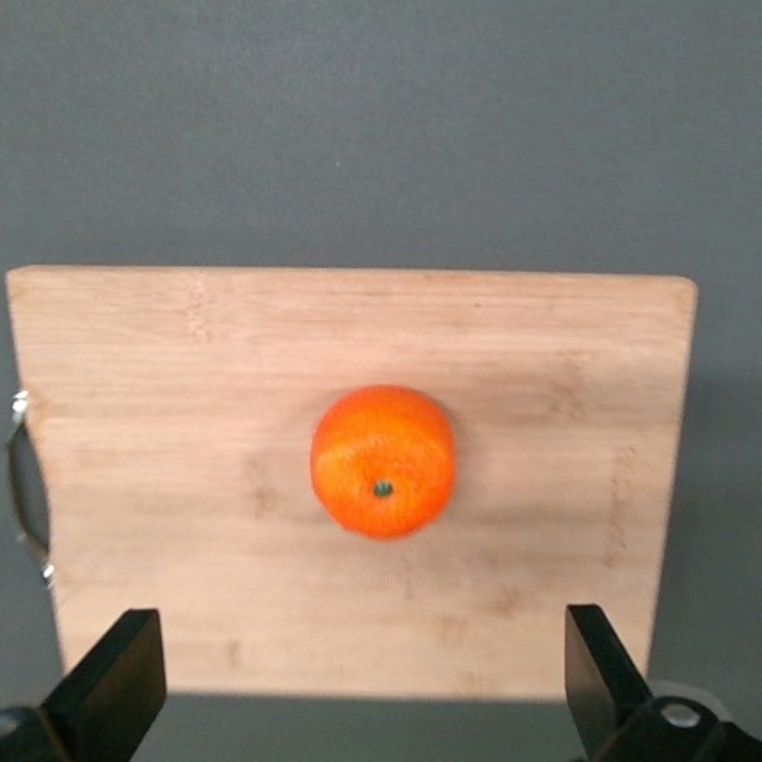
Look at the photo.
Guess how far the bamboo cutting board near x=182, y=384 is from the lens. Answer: The camera is 34.3 centimetres from the bamboo cutting board.
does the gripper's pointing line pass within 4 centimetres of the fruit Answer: Yep
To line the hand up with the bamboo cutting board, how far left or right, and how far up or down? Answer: Move 10.4 centimetres left and 5.0 centimetres up to align with the bamboo cutting board.
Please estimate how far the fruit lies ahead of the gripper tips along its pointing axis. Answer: About 13.3 centimetres.
